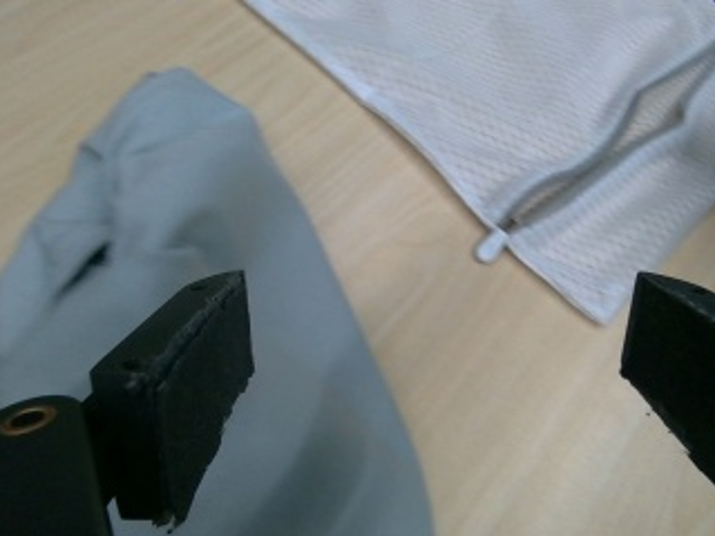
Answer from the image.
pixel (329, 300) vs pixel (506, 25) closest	Pixel (329, 300)
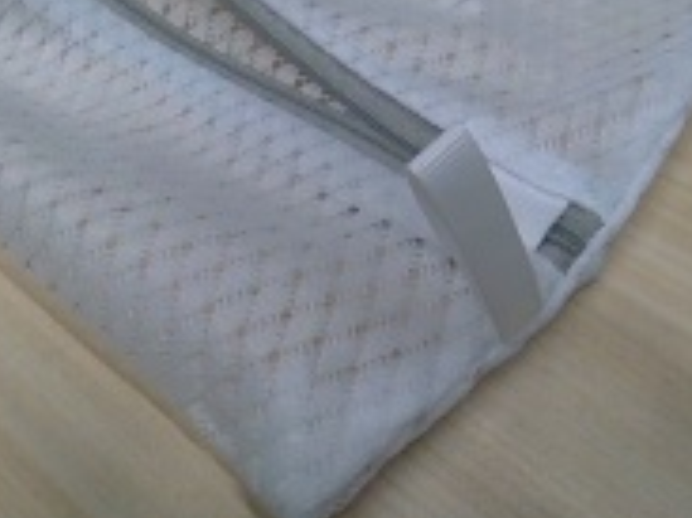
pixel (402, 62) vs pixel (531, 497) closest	Pixel (531, 497)
